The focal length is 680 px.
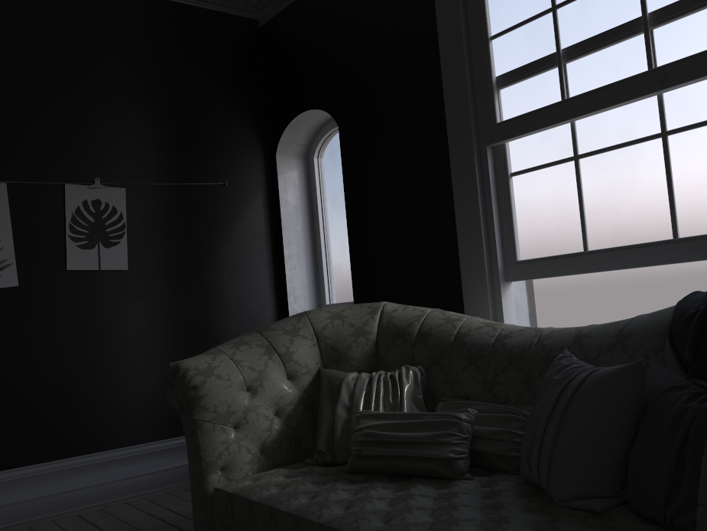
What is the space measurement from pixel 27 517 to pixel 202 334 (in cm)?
161

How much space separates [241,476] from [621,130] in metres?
2.27

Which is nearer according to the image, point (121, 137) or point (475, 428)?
point (475, 428)

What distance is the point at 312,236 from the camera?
5528 mm

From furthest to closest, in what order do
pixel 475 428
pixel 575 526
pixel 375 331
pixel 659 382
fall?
1. pixel 375 331
2. pixel 475 428
3. pixel 659 382
4. pixel 575 526

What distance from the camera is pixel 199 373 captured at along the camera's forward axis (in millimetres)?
2980

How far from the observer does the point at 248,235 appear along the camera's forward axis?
526 centimetres

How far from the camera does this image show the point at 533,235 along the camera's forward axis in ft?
11.3

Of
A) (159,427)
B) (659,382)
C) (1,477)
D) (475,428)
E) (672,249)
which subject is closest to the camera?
(659,382)

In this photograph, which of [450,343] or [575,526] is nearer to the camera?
[575,526]

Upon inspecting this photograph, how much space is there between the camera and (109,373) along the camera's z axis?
4.49m

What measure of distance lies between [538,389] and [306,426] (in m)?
1.10

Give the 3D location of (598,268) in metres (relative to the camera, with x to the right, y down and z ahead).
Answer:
(1.13, 0.02, 3.15)

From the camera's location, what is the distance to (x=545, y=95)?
332 cm

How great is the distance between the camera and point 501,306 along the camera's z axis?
11.6 feet

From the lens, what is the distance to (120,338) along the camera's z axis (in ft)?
15.0

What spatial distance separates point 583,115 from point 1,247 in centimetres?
344

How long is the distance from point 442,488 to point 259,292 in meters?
3.09

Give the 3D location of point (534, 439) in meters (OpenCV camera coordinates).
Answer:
(0.60, 0.58, 2.25)

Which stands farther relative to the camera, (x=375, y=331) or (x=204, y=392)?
(x=375, y=331)

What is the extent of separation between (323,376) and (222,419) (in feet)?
1.70

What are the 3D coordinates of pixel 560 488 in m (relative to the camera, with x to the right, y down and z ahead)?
(0.63, 0.68, 2.05)

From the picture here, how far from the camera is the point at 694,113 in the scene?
2820 mm
